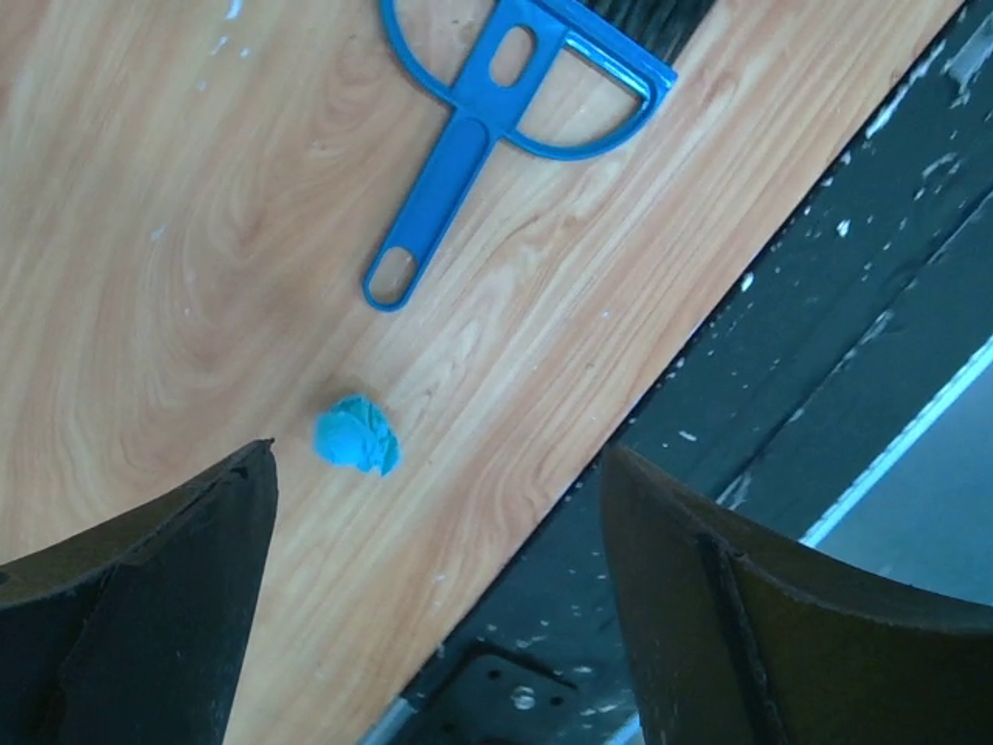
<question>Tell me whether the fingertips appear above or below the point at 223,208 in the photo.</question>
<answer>Below.</answer>
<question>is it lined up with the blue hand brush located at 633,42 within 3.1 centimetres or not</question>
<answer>No.</answer>
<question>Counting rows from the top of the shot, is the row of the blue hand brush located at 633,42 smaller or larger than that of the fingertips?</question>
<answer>Smaller.</answer>
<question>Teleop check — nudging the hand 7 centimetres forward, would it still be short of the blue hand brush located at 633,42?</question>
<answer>Yes.</answer>
